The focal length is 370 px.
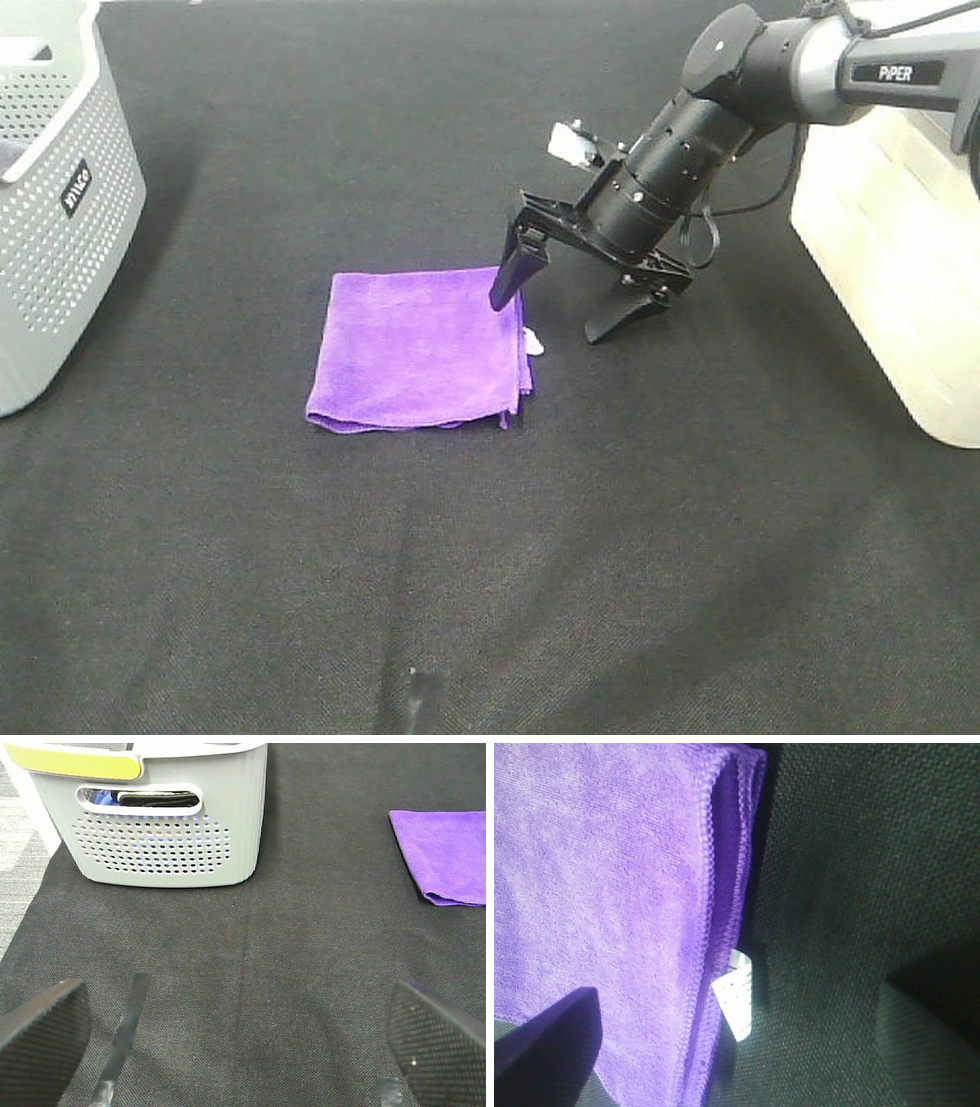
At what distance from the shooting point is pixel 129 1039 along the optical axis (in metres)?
0.350

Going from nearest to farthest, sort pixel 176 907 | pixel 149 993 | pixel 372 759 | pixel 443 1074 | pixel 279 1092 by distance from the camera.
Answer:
pixel 443 1074 < pixel 279 1092 < pixel 149 993 < pixel 176 907 < pixel 372 759

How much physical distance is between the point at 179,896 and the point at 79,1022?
361mm

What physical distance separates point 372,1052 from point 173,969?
0.686ft

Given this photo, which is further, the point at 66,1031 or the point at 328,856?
the point at 328,856

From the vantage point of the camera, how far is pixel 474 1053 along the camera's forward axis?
79 millimetres

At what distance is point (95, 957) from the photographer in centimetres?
41.3

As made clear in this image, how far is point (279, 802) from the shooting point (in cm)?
57.1

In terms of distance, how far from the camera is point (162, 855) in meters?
0.419

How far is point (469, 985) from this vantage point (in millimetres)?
370

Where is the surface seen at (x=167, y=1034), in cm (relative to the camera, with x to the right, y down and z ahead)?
(-6.9, 11.8, 35.2)

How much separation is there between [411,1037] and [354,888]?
1.216ft

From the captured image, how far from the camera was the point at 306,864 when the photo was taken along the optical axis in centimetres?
48.6

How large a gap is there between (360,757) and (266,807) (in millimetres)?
209

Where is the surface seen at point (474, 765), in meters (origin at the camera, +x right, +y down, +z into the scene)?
(0.374, -0.231, 0.608)

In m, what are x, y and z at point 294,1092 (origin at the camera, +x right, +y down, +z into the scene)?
(0.045, 0.154, 0.316)

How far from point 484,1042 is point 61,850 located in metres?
0.554

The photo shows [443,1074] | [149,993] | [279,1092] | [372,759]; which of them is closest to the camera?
[443,1074]

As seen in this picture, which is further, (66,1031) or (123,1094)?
(123,1094)

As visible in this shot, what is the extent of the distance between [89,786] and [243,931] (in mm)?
214

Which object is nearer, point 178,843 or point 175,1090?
point 175,1090

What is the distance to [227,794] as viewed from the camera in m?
0.355

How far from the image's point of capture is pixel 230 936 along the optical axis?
0.422 m
